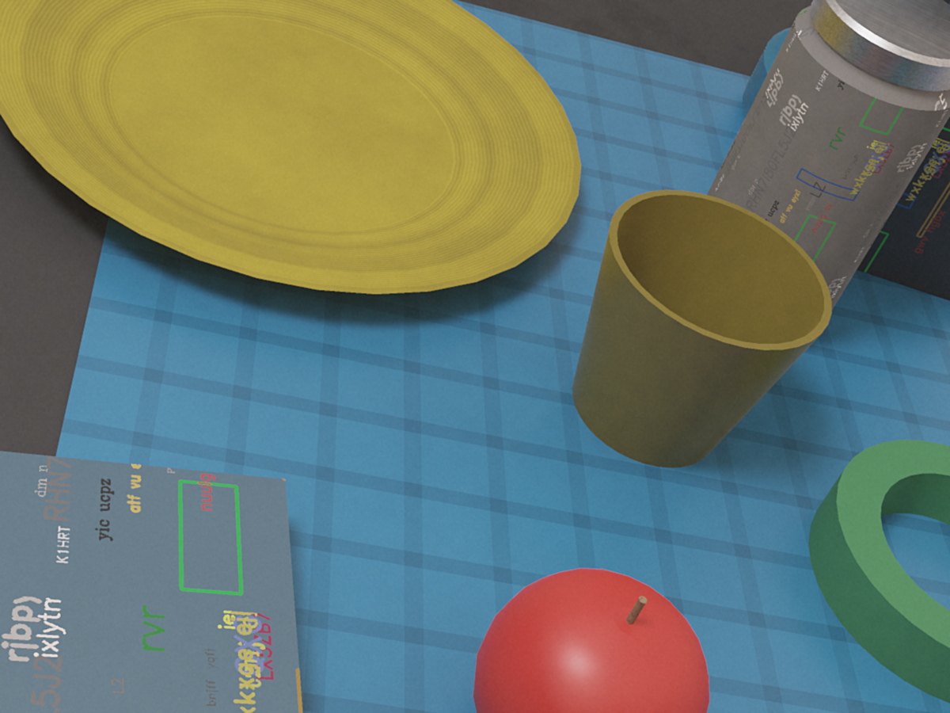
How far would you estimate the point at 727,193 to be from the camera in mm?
655

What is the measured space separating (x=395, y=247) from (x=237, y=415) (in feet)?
0.379

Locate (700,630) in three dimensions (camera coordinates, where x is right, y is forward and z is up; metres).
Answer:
(0.079, 0.551, -0.095)

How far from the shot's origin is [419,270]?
622 mm

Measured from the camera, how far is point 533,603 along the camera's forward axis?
46.3cm

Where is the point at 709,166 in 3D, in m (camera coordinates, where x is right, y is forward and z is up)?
(0.115, 0.777, 0.093)

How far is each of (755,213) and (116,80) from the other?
0.275m

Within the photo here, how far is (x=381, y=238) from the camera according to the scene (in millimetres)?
644

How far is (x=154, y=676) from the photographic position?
0.443m

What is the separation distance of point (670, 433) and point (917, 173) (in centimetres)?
20.8

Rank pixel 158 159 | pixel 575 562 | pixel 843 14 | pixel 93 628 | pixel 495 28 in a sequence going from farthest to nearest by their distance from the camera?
pixel 495 28 > pixel 158 159 > pixel 843 14 > pixel 575 562 > pixel 93 628

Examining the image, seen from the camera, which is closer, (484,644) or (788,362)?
(484,644)

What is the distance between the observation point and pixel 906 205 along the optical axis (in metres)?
0.723

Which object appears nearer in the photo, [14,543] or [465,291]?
[14,543]

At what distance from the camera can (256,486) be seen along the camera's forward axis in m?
0.506

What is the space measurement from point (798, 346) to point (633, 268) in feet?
0.278

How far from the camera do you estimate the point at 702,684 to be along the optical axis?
46.1 cm

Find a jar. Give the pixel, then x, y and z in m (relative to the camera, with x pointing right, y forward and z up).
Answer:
[842,126], at (0.141, 0.606, 0.088)
